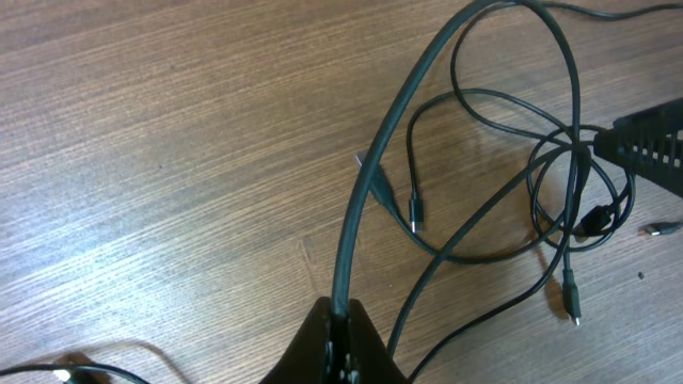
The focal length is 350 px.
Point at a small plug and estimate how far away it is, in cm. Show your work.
Pixel: (570, 289)
Opposite edges: (567, 270), (574, 324)
Size in pixels = sqrt((574 - 567)**2 + (324 - 270)**2) = 54 px
True size ~ 4.0 cm
Depth = focal length * true size / size in pixels = 350 * 4.0 / 54 = 25.9 cm
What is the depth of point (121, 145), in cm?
22.6
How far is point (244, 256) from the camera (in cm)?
23.0
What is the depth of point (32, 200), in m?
0.215
